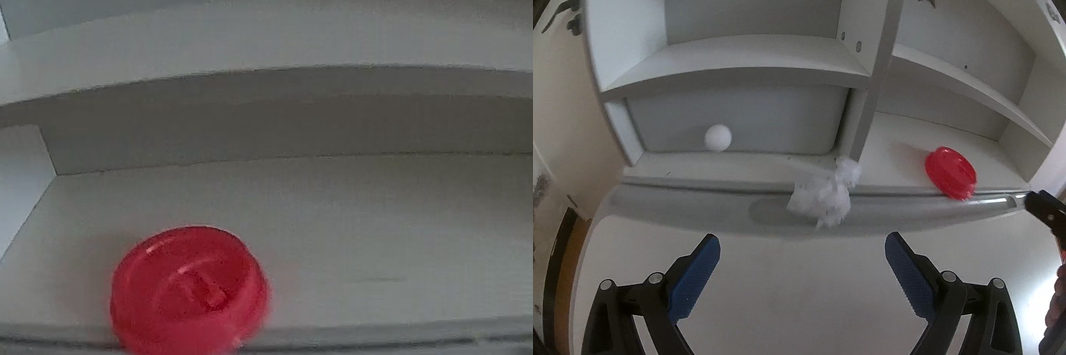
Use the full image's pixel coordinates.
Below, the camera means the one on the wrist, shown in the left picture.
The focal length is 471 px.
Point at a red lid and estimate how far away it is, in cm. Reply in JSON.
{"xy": [190, 292], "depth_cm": 22.8}
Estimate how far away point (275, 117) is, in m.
0.32
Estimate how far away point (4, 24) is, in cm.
27.6
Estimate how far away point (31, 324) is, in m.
0.25
